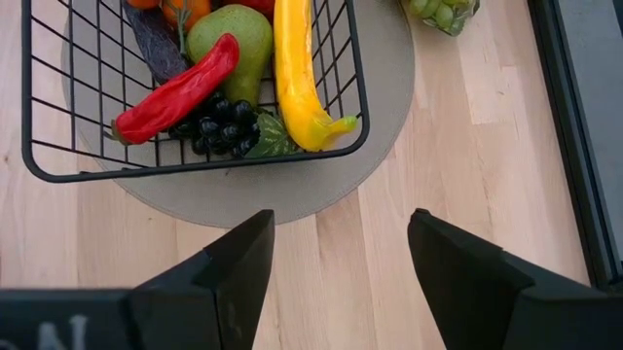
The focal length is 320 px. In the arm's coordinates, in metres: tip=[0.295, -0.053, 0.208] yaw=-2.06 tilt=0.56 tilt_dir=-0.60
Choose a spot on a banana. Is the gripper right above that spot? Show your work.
Banana: at (293, 78)
Going straight down, the gripper lands at: (305, 234)
Offset right in the picture: about -0.017 m
Offset up in the picture: about 0.127 m
Picture right, in the arm's axes = (cos(yaw), sin(yaw)) = (cos(-2.06), sin(-2.06)) = (-0.470, -0.883)
Picture up, in the arm's axes = (-sin(yaw), cos(yaw)) = (0.883, -0.470)
Move = offset right * picture right + offset up * picture up = -0.017 * (-0.470, -0.883) + 0.127 * (0.883, -0.470) = (0.120, -0.045) m
Goal = tip + move = (0.295, -0.053) + (0.120, -0.045) = (0.415, -0.098) m
Length of the move = sqrt(0.120^2 + (-0.045)^2) = 0.128 m
Lined up (within 0.02 m)? 0.128 >= 0.02, so no
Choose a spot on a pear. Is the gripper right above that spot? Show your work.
Pear: at (235, 34)
Going straight down, the gripper lands at: (305, 234)
Offset right in the picture: about -0.068 m
Offset up in the picture: about 0.171 m
Picture right, in the arm's axes = (cos(yaw), sin(yaw)) = (cos(-2.06), sin(-2.06)) = (-0.470, -0.883)
Picture up, in the arm's axes = (-sin(yaw), cos(yaw)) = (0.883, -0.470)
Move = offset right * picture right + offset up * picture up = -0.068 * (-0.470, -0.883) + 0.171 * (0.883, -0.470) = (0.183, -0.020) m
Goal = tip + move = (0.295, -0.053) + (0.183, -0.020) = (0.478, -0.073) m
Length of the move = sqrt(0.183^2 + (-0.020)^2) = 0.184 m
Lined up (within 0.02 m)? 0.184 >= 0.02, so no
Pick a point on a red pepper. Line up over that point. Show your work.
Red pepper: at (176, 92)
Going straight down, the gripper lands at: (305, 234)
Offset right in the picture: about -0.112 m
Offset up in the picture: about 0.113 m
Picture right, in the arm's axes = (cos(yaw), sin(yaw)) = (cos(-2.06), sin(-2.06)) = (-0.470, -0.883)
Picture up, in the arm's axes = (-sin(yaw), cos(yaw)) = (0.883, -0.470)
Move = offset right * picture right + offset up * picture up = -0.112 * (-0.470, -0.883) + 0.113 * (0.883, -0.470) = (0.152, 0.046) m
Goal = tip + move = (0.295, -0.053) + (0.152, 0.046) = (0.447, -0.007) m
Length of the move = sqrt(0.152^2 + 0.046^2) = 0.159 m
Lined up to begin with (within 0.02 m)? 0.159 >= 0.02, so no
